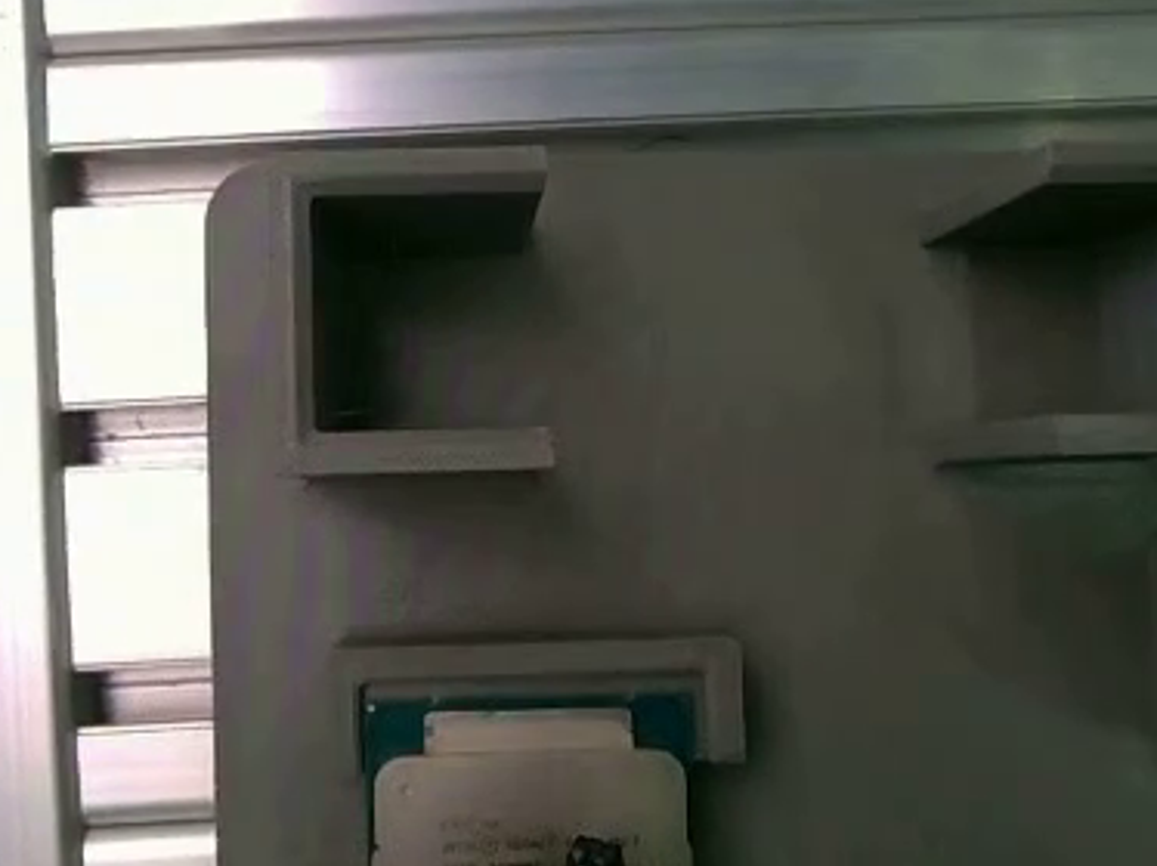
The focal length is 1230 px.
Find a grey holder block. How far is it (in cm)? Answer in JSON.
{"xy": [1130, 289], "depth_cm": 17.6}
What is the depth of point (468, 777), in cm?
16.6
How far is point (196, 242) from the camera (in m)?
0.19
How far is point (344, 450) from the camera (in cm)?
14.3
